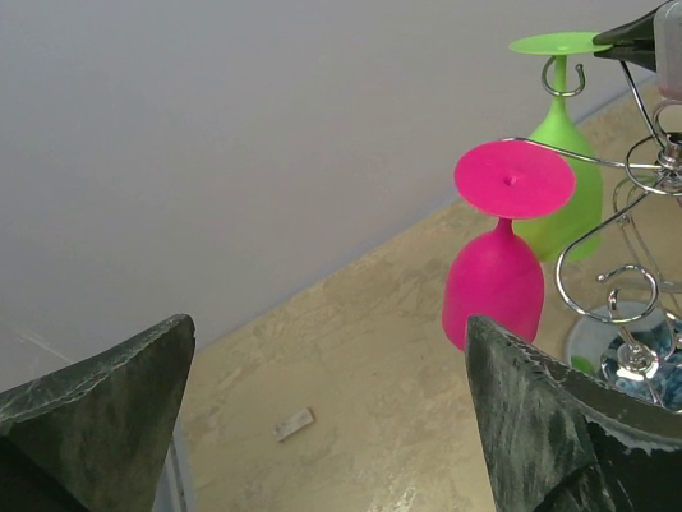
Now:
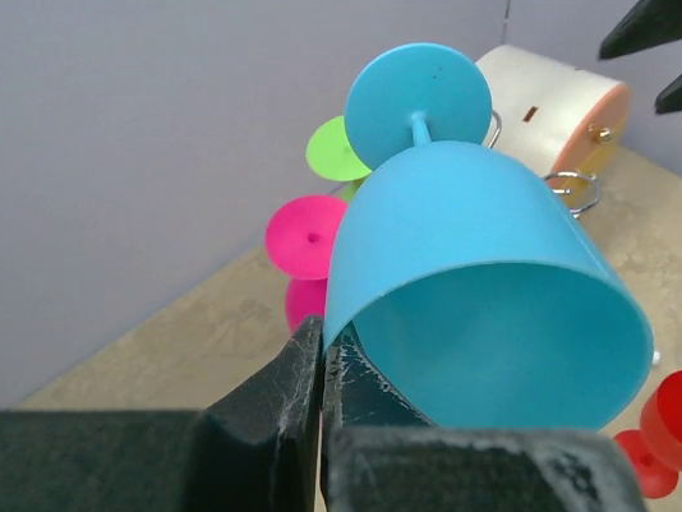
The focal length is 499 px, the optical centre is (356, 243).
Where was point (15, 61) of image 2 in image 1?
[228, 16]
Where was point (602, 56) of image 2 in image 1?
out of view
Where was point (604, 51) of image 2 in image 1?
moved
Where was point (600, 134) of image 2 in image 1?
out of view
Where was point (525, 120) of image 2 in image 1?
out of view
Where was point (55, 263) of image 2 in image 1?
[258, 211]
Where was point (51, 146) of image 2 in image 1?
[257, 97]
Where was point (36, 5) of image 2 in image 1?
out of view
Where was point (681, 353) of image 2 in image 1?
out of view
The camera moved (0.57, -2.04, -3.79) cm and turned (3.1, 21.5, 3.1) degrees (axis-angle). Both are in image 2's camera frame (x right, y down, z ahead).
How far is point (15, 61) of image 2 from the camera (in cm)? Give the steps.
Same point in image 1: (228, 16)
Lens distortion: small
Without the rotation = (228, 16) rotated by (-3.1, -21.5, -3.1) degrees = (-13, 21)
Disparity in y = 21 - 61 = -40 px
Pixels from centre = 21 - 243 = -222 px
Depth = (focal length × move down - pixels from centre × move ahead) / disparity = (499 × (-2.04) - (-222) × (-3.79)) / (-40) = (-1017.96 - 841.38) / (-40) = -1859.34 / (-40) = 46.5 cm
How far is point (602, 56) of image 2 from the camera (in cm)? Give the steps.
Same point in image 1: out of view, so can't triangulate
Depth by eye ≈ 32.6 cm
